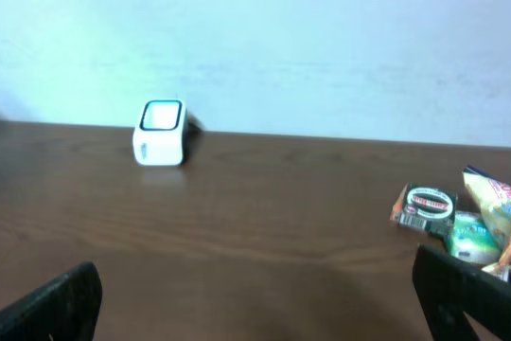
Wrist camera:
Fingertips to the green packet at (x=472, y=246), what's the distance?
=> Approx. 40.6 centimeters
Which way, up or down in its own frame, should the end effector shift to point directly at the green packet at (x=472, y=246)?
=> Down
